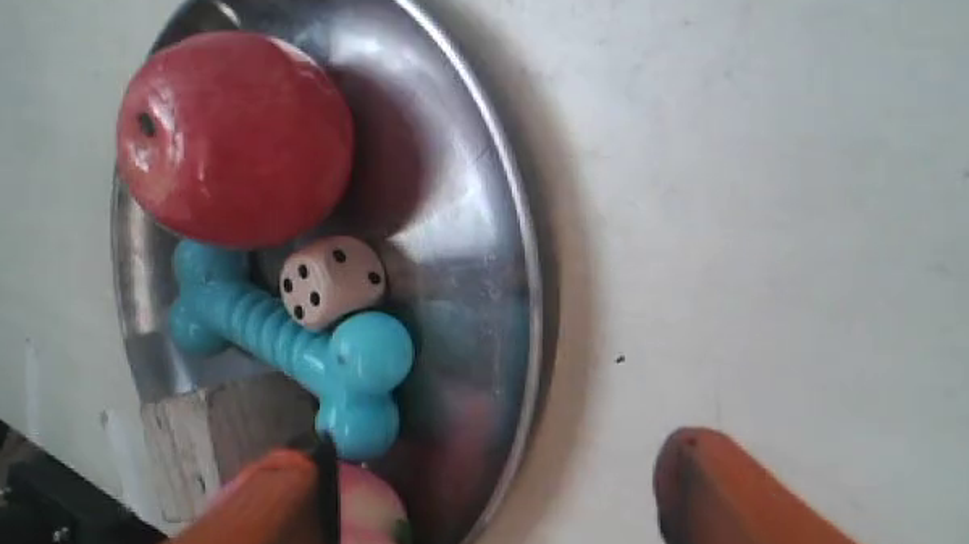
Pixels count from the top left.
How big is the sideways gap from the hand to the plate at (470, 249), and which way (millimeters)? 13 millimeters to the left
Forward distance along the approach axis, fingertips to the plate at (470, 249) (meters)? 0.16 meters
